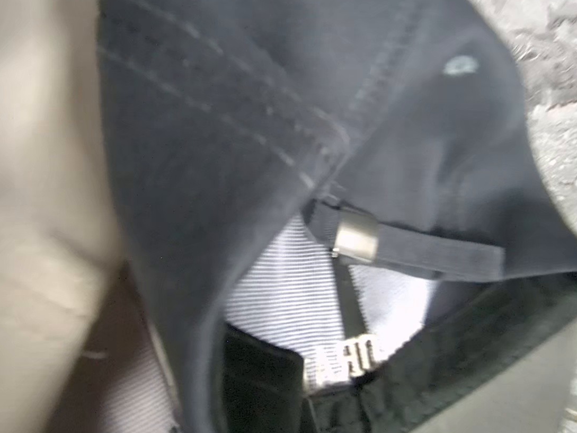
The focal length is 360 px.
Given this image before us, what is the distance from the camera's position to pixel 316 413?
0.131 meters

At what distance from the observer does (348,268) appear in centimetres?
13.5

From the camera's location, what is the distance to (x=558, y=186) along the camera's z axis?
9.34 inches

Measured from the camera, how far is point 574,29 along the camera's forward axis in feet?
0.838

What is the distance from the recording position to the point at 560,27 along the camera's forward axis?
252 mm
